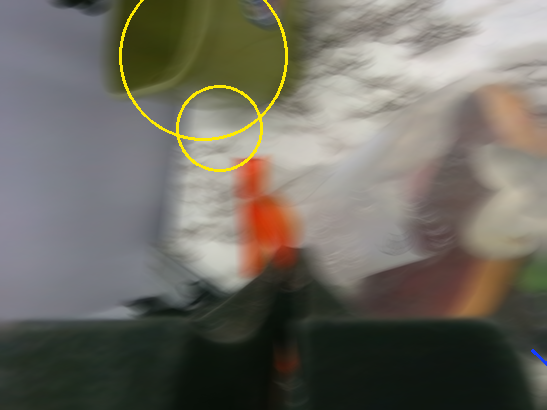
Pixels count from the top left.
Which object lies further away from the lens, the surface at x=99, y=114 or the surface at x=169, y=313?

the surface at x=99, y=114

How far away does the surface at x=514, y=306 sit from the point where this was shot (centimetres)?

approx. 22.4 centimetres

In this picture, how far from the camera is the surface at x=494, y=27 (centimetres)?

approx. 31.2 centimetres

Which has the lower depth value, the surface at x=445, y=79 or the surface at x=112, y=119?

the surface at x=445, y=79

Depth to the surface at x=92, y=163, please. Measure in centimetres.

approx. 70.6 centimetres

